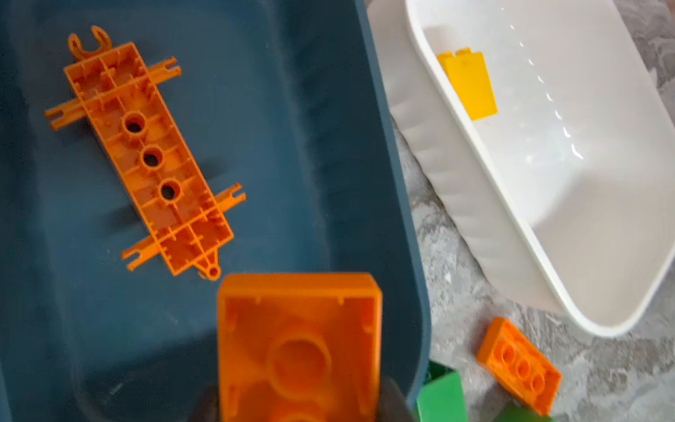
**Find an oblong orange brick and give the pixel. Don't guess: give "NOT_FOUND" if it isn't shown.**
[297, 331]

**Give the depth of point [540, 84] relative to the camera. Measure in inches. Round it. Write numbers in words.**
fourteen inches

